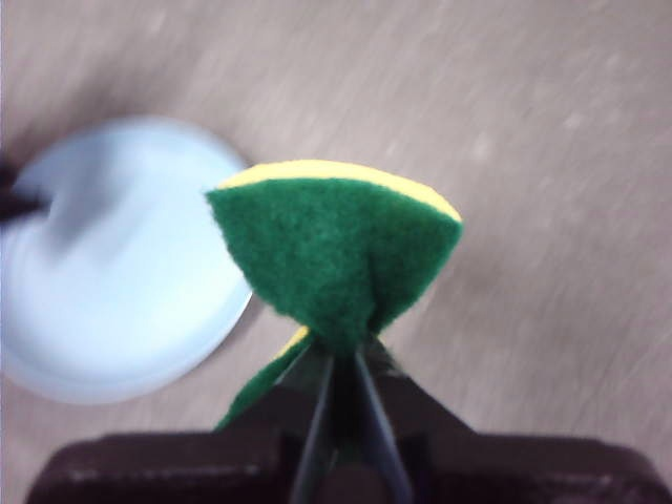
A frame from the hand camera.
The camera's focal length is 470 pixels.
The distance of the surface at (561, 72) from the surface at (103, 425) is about forty-seven centimetres.
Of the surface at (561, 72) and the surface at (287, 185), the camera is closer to the surface at (287, 185).
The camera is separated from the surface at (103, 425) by thirty-one centimetres.
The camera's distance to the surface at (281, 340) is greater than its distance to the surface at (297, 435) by twenty-six centimetres.
